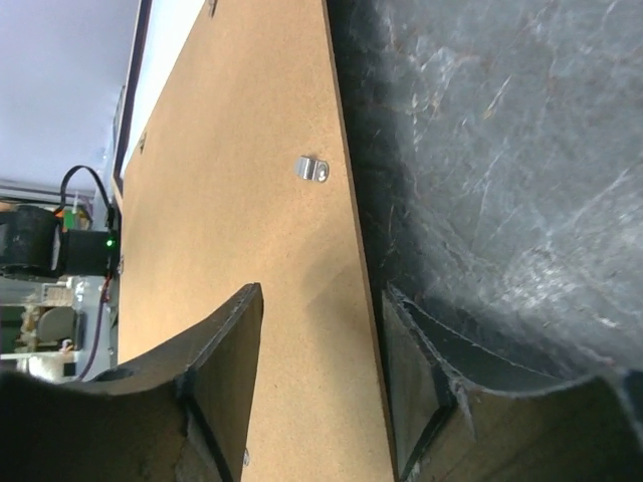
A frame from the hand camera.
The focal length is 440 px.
[request] Let me know the depth of the surface at [336, 220].
A) 0.158 metres B) 0.461 metres C) 0.270 metres D) 0.092 metres
[reply] A)
[request] is the surface at [105, 187] further away than 2 metres from cam
A) No B) Yes
[reply] A)
[request] Along the viewing direction, how far away is the surface at [237, 39]?
A) 0.175 metres B) 0.251 metres
[reply] B)
[request] Which is at a greater distance from the camera, the surface at [441, 54] or the surface at [562, 195]?
A) the surface at [562, 195] B) the surface at [441, 54]
[reply] B)
[request] Along the viewing direction, how far away is the surface at [616, 253]?
A) 0.165 metres B) 0.095 metres
[reply] B)
[request] Give me the range from the camera to the surface at [404, 410].
A) 0.190 metres B) 0.102 metres
[reply] B)
